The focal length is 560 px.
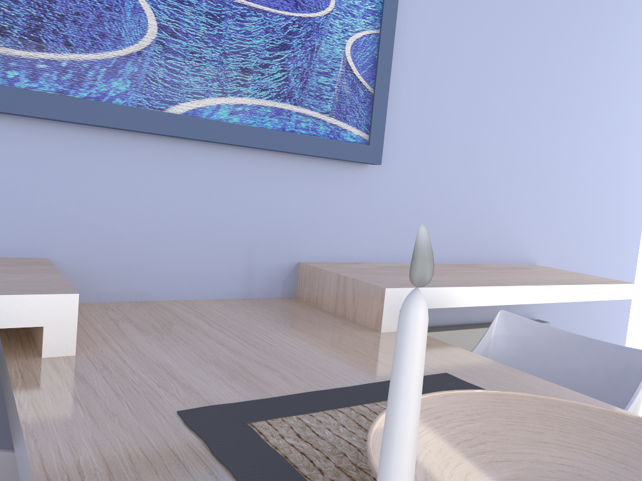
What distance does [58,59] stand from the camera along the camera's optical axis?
53.1 inches

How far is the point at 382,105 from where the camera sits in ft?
6.21

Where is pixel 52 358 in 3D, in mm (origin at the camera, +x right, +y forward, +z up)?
(-508, 1051, -223)

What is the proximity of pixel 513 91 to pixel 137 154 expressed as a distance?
159 centimetres

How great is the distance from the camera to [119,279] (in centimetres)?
156

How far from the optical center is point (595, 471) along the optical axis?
2.39ft

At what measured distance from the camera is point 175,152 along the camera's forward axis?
5.25 feet

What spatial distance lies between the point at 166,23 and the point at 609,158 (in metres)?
2.28

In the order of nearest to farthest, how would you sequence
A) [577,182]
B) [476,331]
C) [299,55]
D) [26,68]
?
[26,68], [299,55], [476,331], [577,182]

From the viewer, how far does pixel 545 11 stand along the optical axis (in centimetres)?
239

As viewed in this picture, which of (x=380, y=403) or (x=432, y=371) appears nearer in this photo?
(x=380, y=403)

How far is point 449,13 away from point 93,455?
196 cm

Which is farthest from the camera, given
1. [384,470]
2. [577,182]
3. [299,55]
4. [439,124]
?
[577,182]

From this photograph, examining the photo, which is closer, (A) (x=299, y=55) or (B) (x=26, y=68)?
(B) (x=26, y=68)

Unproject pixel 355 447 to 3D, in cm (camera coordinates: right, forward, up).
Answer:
(5, 80, -30)

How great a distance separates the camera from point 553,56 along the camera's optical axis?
8.07 ft

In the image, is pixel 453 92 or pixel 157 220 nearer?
pixel 157 220

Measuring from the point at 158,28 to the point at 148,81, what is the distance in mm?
142

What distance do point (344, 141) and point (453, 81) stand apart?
0.62 meters

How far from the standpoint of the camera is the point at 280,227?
1.82 meters

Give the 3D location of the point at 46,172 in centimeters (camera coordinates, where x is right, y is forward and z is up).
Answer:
(-71, 143, 17)

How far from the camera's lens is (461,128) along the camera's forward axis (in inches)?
86.9

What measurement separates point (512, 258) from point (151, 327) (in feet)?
5.61
